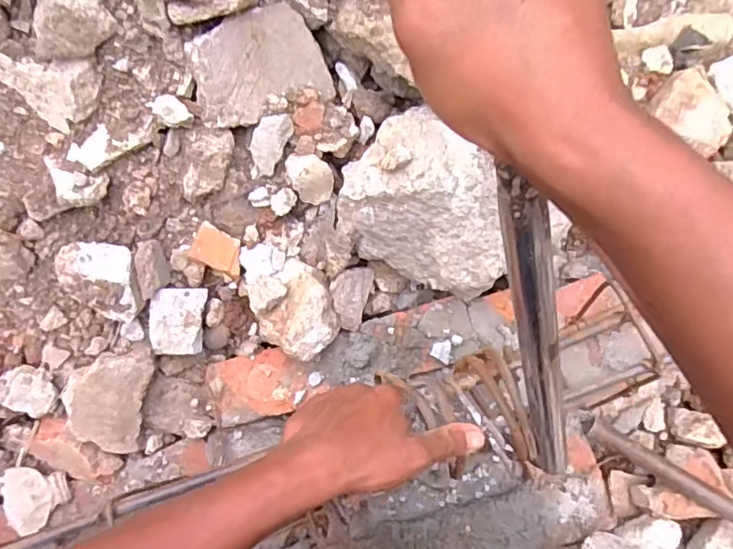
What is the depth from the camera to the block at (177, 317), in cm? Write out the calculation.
Opposite edges: (177, 288), (177, 355)
Real span parallel to the image plane ≈ 7.8 cm
Span in pixels = 355 - 288 = 67 px
Focal length ≈ 560 px
Distance = focal length * real span / span in pixels = 560 * 7.8 / 67 = 65.2 cm
